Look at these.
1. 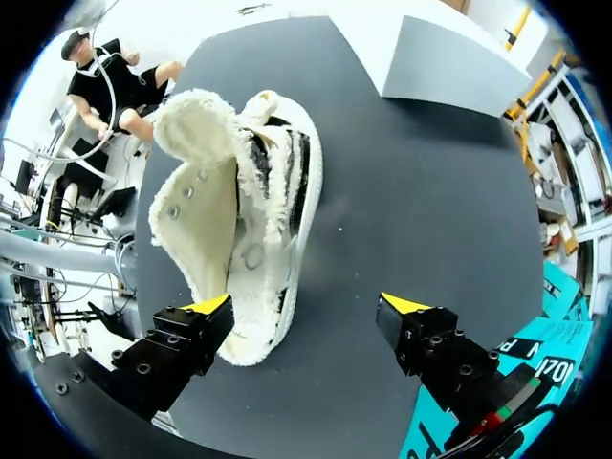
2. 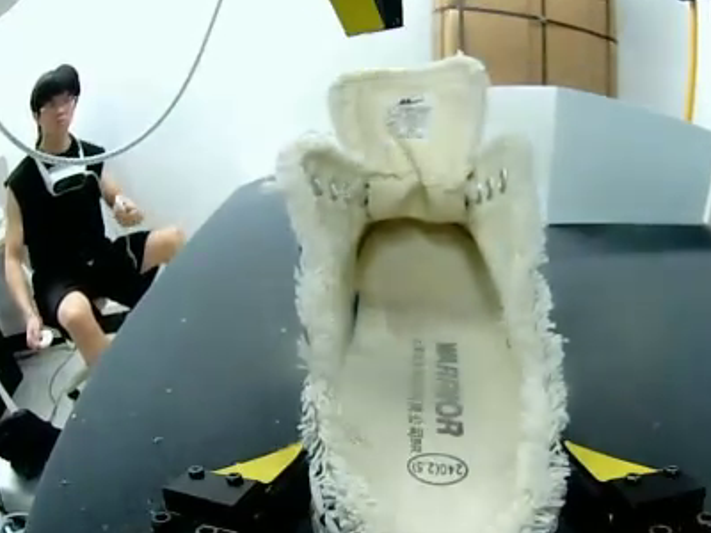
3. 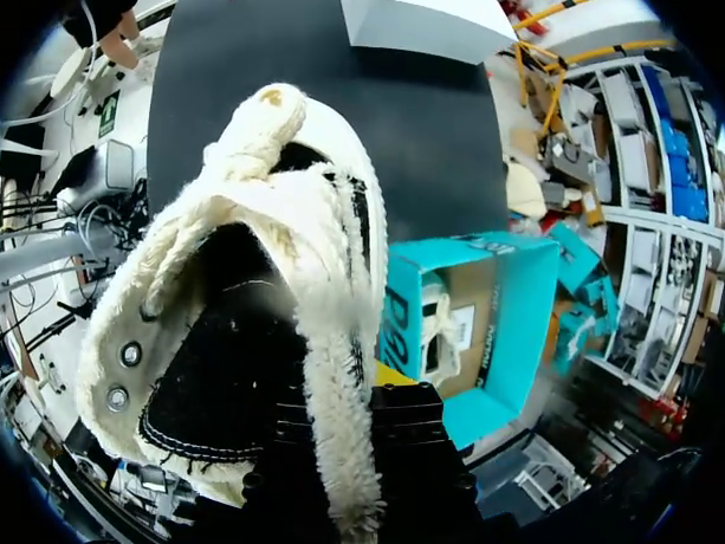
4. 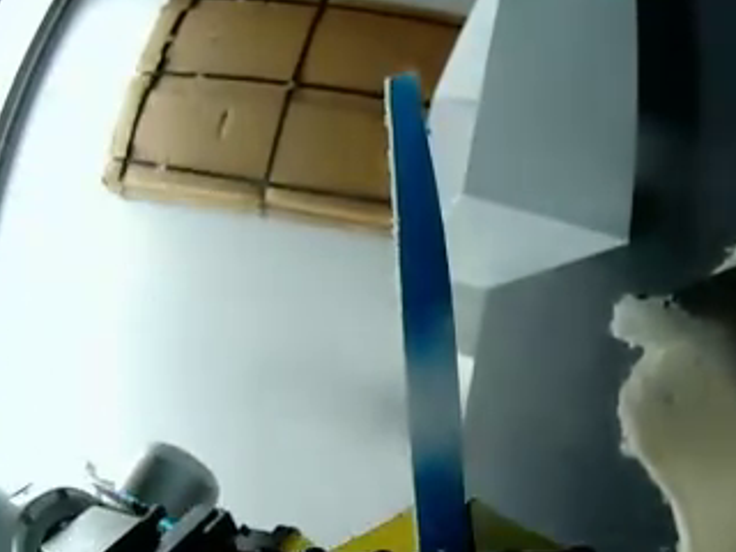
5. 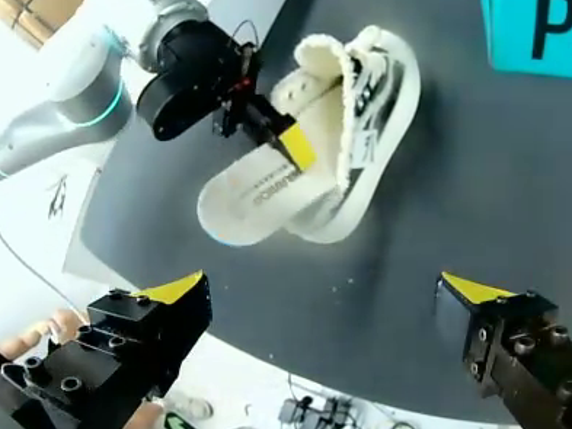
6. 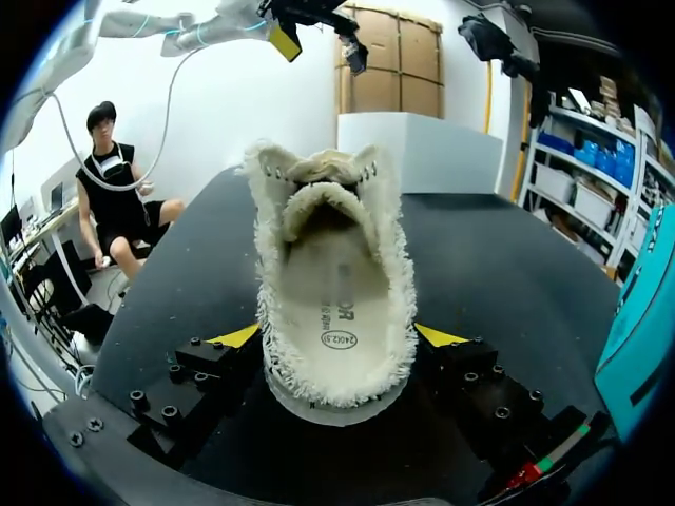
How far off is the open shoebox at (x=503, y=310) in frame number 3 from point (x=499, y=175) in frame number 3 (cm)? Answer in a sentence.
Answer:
Between point (x=499, y=175) in frame number 3 and the open shoebox at (x=503, y=310) in frame number 3, the distance is 28.7cm.
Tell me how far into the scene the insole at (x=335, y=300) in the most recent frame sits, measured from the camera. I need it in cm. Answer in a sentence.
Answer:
The range from the camera to the insole at (x=335, y=300) in the most recent frame is 12.1cm.
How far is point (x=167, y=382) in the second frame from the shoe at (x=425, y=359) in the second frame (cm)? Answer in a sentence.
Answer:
The distance separating point (x=167, y=382) in the second frame and the shoe at (x=425, y=359) in the second frame is roughly 13.7cm.
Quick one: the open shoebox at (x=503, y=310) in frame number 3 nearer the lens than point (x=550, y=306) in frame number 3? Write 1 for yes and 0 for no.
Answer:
0
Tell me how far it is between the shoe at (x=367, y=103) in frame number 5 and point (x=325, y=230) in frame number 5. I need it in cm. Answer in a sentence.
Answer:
The estimated distance from point (x=325, y=230) in frame number 5 to the shoe at (x=367, y=103) in frame number 5 is 12.0cm.
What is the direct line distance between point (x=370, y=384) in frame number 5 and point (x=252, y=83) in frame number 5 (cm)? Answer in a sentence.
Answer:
Measured point to point, point (x=370, y=384) in frame number 5 and point (x=252, y=83) in frame number 5 are 29.5cm apart.
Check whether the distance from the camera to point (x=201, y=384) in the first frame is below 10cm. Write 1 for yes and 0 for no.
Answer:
0
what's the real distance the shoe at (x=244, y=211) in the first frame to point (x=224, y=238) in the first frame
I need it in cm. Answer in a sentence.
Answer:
Measured in 3D, the distance from the shoe at (x=244, y=211) in the first frame to point (x=224, y=238) in the first frame is 3.6cm.
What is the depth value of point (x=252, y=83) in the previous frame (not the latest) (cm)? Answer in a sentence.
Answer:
The camera's distance to point (x=252, y=83) in the previous frame (not the latest) comes out to 25.7cm.
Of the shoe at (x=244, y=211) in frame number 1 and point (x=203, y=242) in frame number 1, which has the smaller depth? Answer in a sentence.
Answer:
The nearer to the camera, of the shoe at (x=244, y=211) in frame number 1 and point (x=203, y=242) in frame number 1, is point (x=203, y=242) in frame number 1.
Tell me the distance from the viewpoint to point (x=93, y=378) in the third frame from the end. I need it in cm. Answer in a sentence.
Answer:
Point (x=93, y=378) in the third frame from the end is at a depth of 148.3cm.
